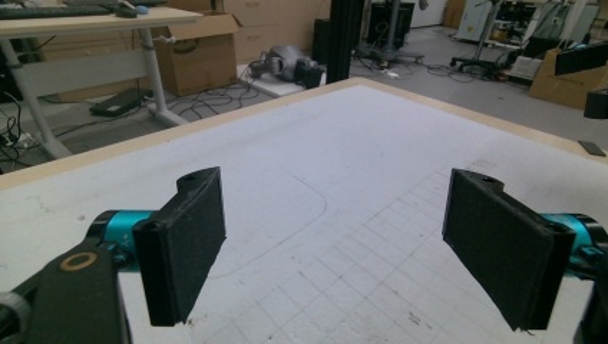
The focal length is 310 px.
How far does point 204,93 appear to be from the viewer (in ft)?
7.827

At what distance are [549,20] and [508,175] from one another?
356.3 centimetres

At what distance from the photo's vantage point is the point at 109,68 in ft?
5.358

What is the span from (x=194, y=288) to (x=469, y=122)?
1.703 ft

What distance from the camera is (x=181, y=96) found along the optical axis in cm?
231.9

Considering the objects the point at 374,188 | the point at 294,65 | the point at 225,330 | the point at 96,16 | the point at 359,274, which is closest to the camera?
the point at 225,330

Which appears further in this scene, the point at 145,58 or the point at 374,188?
the point at 145,58

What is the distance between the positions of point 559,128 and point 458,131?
7.419 feet

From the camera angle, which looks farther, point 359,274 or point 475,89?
point 475,89

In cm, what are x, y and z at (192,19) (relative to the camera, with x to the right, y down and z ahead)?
(-51.3, -70.4, 142.5)

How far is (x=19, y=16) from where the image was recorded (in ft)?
3.724

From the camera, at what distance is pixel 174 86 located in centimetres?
229.1

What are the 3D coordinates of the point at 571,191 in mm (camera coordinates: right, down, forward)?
(297, 21, 343)

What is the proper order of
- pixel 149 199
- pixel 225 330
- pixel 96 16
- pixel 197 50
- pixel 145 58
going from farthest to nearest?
pixel 197 50 > pixel 145 58 > pixel 96 16 > pixel 149 199 > pixel 225 330

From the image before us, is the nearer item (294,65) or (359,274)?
(359,274)

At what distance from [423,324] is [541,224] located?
0.168 m

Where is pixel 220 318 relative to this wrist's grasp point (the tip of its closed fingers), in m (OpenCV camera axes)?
(-0.064, 0.088, 0.088)

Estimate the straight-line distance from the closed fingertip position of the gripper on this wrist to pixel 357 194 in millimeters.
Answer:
213

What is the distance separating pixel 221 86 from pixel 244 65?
0.482 m

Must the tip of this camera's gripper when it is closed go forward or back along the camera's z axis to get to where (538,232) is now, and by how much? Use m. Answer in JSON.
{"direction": "back", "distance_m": 0.050}

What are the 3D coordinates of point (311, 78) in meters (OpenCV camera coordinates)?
(0.059, -0.740, 2.448)

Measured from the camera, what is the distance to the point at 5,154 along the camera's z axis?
1525 millimetres

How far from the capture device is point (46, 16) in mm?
1185

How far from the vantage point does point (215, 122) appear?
46.4cm

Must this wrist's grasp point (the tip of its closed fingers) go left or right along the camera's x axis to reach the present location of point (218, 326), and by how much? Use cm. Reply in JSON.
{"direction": "left", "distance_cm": 6.4}

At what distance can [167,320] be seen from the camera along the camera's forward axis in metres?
0.067

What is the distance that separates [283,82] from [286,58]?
0.194 metres
